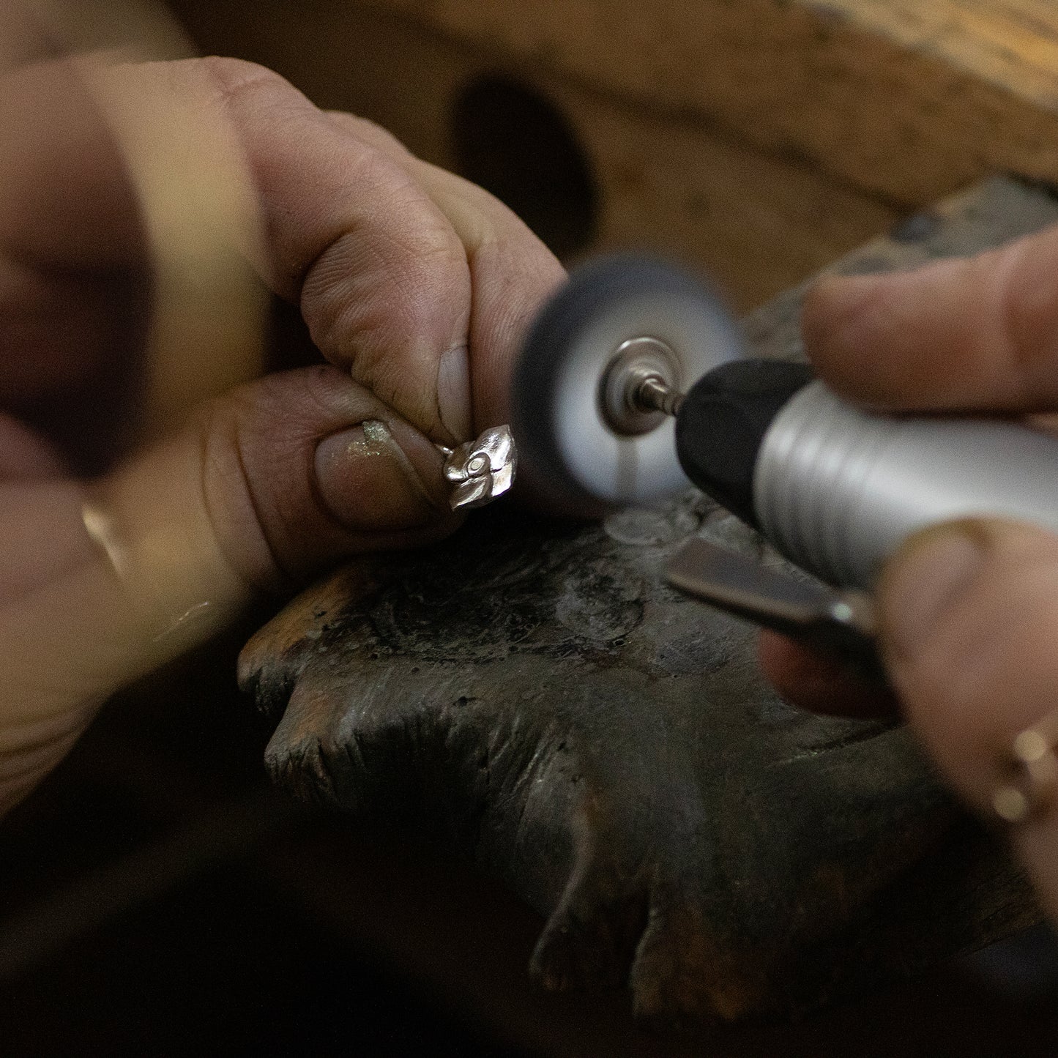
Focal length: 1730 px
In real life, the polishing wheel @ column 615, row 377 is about 3 cm long.
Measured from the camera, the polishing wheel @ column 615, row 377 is 23 cm away.
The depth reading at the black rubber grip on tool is 21 cm.
